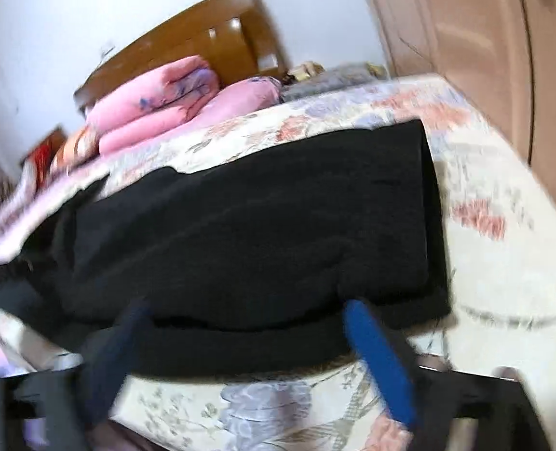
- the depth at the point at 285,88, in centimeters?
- 150.4 cm
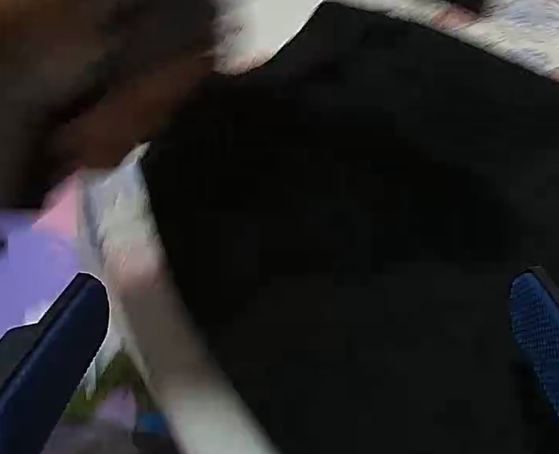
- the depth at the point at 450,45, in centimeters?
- 25.3 cm
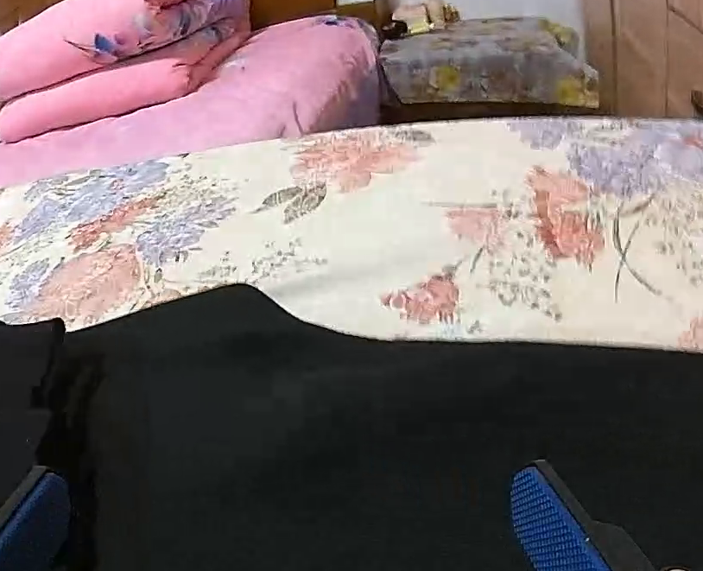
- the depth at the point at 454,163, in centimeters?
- 39.7 cm
